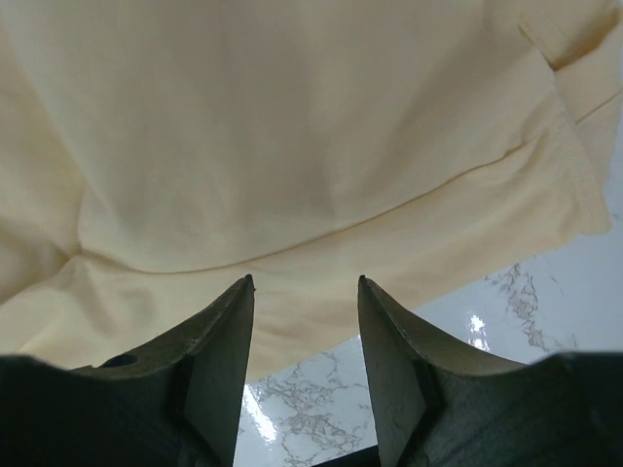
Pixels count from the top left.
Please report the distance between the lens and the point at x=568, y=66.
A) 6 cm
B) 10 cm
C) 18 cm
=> C
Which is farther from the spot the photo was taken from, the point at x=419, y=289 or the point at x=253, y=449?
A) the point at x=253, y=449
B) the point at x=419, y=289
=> A
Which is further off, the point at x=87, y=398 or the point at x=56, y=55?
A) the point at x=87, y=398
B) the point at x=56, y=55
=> B
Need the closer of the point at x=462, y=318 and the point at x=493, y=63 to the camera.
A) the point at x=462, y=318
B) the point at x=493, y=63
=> B
